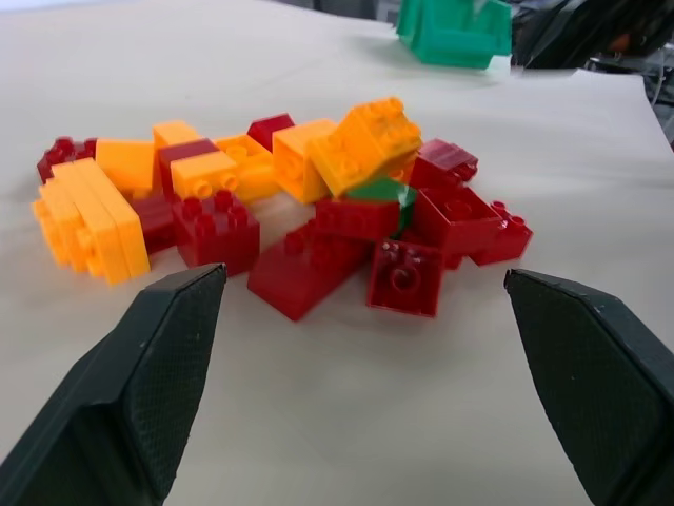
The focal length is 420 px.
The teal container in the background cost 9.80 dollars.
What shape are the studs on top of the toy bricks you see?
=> Round, like short cylinders
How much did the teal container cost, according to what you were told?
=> 9.80 dollars
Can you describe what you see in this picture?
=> A pile of red and yellow-orange toy building bricks, with a bit of green among them, sits on a white surface in front of two dark gripper fingers, with a teal container in the background.
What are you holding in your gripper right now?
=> Nothing
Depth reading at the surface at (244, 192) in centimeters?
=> Approx. 23.4 cm.
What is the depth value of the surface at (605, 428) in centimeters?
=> Approx. 6.6 cm.
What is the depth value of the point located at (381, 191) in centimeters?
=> Approx. 19.3 cm.
